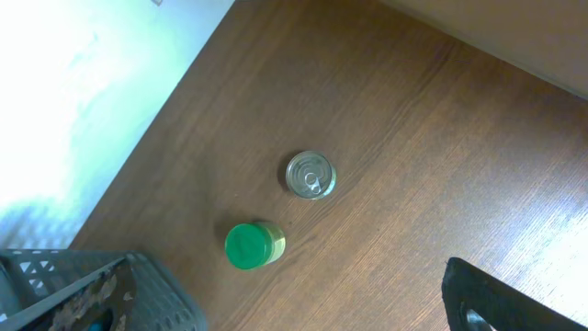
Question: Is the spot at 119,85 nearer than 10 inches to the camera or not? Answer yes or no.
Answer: No.

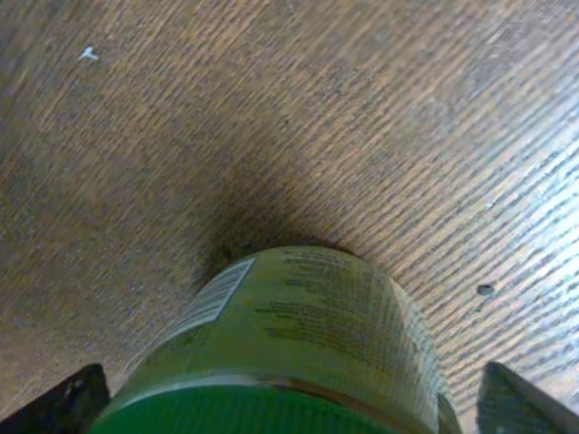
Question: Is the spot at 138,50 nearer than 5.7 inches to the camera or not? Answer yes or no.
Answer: Yes.

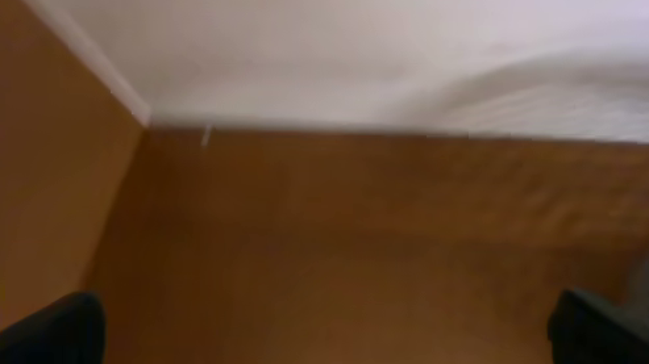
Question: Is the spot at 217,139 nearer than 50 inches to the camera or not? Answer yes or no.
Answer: Yes.

